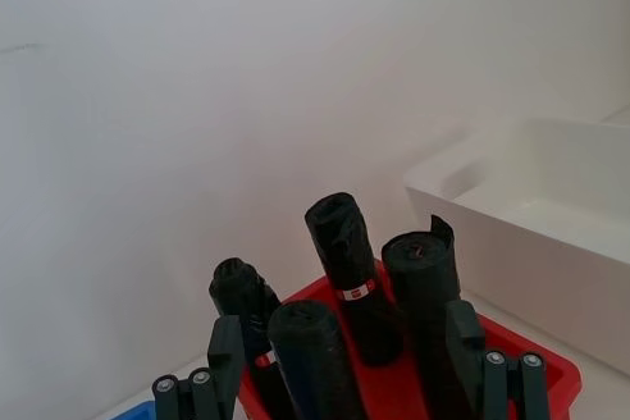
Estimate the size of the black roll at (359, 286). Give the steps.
Real size ≈ 15.8 cm
Endpoints: (325, 197), (389, 363)
Apparent size = √((389 − 325)² + (363 − 197)²) = 178 px
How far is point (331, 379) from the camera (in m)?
0.281
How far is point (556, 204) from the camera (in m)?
0.593
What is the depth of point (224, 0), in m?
0.489
